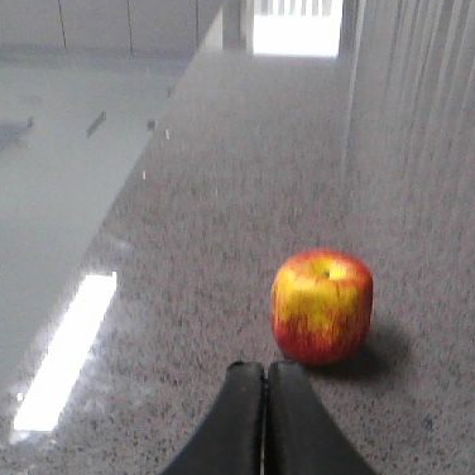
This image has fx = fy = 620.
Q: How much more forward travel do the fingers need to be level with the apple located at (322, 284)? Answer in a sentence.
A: In the pointing direction, the distance still to close between the jaws and the apple located at (322, 284) is 24.9 centimeters.
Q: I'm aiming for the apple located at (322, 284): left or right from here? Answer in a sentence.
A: With respect to the fingers, the apple located at (322, 284) is located on the right.
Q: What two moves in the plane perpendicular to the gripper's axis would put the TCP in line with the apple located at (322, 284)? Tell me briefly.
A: You'd move 3.8 centimeters to the right and 8.5 centimeters down.
